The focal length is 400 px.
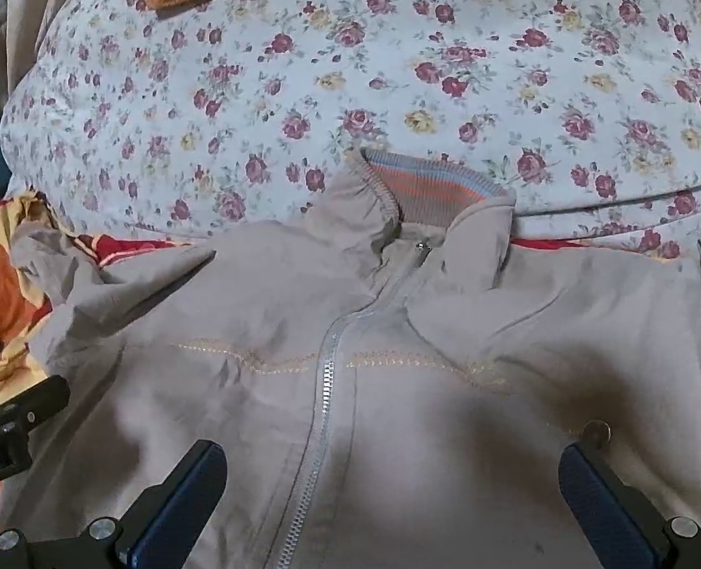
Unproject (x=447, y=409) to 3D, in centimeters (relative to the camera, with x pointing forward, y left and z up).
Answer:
(16.2, -4.2, -5.4)

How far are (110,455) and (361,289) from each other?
0.662 feet

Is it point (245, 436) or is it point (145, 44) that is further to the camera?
point (145, 44)

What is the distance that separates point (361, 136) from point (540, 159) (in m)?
0.16

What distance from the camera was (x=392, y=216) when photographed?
1.052 ft

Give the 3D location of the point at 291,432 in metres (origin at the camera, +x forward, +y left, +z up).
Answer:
(0.187, 0.031, -0.073)

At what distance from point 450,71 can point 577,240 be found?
0.19m

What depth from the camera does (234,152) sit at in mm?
388

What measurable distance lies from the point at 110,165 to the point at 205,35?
212 mm

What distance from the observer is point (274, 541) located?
139mm

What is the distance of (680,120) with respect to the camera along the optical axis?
248 millimetres

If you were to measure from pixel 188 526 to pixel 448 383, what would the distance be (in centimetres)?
12.3

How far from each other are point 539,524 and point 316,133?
35.1 centimetres

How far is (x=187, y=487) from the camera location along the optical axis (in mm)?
83

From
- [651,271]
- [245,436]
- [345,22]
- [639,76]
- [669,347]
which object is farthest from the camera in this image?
[345,22]

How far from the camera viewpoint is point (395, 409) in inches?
6.91

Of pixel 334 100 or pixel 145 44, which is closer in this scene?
pixel 334 100

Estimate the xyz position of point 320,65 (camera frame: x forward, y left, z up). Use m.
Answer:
(0.358, 0.035, 0.223)

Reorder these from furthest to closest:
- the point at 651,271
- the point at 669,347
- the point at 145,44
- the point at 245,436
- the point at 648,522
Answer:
1. the point at 145,44
2. the point at 245,436
3. the point at 651,271
4. the point at 669,347
5. the point at 648,522

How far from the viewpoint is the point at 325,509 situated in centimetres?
15.0

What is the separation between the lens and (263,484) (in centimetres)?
16.2

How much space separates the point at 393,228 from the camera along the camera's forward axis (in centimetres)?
32.3

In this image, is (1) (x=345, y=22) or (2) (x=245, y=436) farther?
(1) (x=345, y=22)
